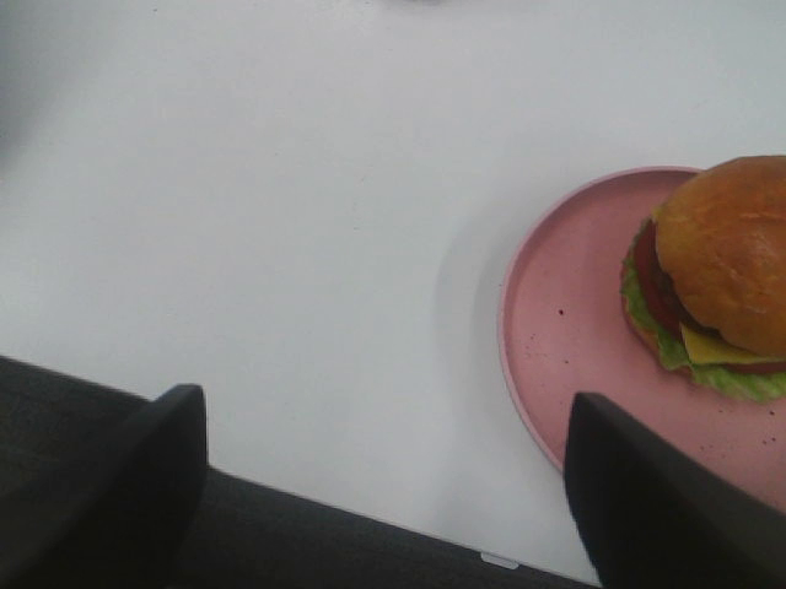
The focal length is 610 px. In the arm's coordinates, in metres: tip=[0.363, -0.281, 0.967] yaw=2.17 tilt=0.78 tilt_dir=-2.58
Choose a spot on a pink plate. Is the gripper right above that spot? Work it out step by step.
Pink plate: pixel (565, 333)
Spot straight below the gripper: (371, 501)
Error right in the picture ≈ 0.108 m
Error up in the picture ≈ 0.087 m
Picture right, in the arm's axes = (cos(yaw), sin(yaw)) = (cos(2.17), sin(2.17)) = (-0.564, 0.826)
Picture up, in the arm's axes = (-sin(yaw), cos(yaw)) = (-0.826, -0.564)
Move = error right × picture right + error up × picture up = 0.108 × (-0.564, 0.826) + 0.087 × (-0.826, -0.564) = (-0.133, 0.040) m
Target = tip + move = (0.363, -0.281) + (-0.133, 0.040) = (0.230, -0.241) m
Distance to move = √((-0.133)² + 0.040²) = 0.139 m
Lined up (within 0.02 m)? 0.139 ≥ 0.02, so no
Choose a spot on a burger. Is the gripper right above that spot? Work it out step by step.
Burger: pixel (719, 263)
Spot straight below the gripper: (371, 501)
Error right in the picture ≈ 0.156 m
Error up in the picture ≈ 0.098 m
Picture right, in the arm's axes = (cos(yaw), sin(yaw)) = (cos(2.17), sin(2.17)) = (-0.564, 0.826)
Picture up, in the arm's axes = (-sin(yaw), cos(yaw)) = (-0.826, -0.564)
Move = error right × picture right + error up × picture up = 0.156 × (-0.564, 0.826) + 0.098 × (-0.826, -0.564) = (-0.169, 0.074) m
Target = tip + move = (0.363, -0.281) + (-0.169, 0.074) = (0.194, -0.207) m
Distance to move = √((-0.169)² + 0.074²) = 0.184 m
Lined up (within 0.02 m)? 0.184 ≥ 0.02, so no
